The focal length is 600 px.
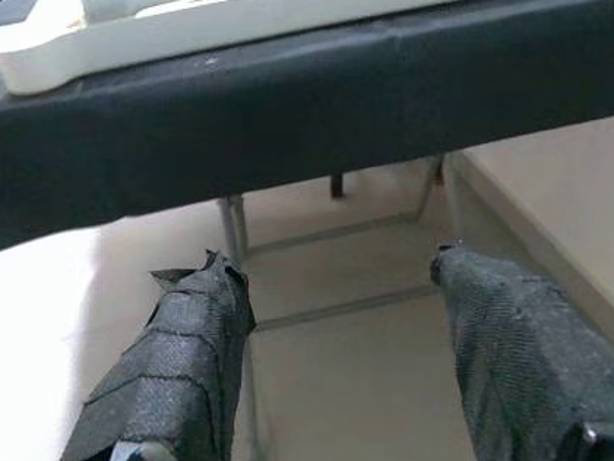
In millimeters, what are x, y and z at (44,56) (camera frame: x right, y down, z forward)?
(-191, -127, 430)

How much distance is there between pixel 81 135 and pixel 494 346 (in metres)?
0.406

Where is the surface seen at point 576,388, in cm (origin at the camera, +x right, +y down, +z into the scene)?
(2.9, 1.7, 6.3)

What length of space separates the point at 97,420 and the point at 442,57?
1.362ft

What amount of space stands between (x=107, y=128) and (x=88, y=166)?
3.4 cm

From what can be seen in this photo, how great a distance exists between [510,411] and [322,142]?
0.390 m

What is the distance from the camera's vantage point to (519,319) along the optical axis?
0.246ft

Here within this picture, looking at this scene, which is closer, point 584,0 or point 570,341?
point 570,341

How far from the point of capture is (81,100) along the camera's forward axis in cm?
42.2

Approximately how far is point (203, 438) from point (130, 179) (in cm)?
40.6

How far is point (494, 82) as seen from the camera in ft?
1.469

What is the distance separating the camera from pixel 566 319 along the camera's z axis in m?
0.073

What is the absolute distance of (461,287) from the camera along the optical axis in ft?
0.300

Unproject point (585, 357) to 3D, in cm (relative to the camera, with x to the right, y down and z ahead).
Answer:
(3.2, 1.5, 6.7)

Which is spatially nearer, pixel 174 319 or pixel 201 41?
pixel 174 319

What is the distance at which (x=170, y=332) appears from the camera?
76mm

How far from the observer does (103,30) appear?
439 millimetres

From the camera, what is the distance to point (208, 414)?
0.233 feet

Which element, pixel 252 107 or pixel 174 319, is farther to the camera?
pixel 252 107

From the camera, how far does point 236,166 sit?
45.6 centimetres

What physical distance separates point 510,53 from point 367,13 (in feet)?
0.375
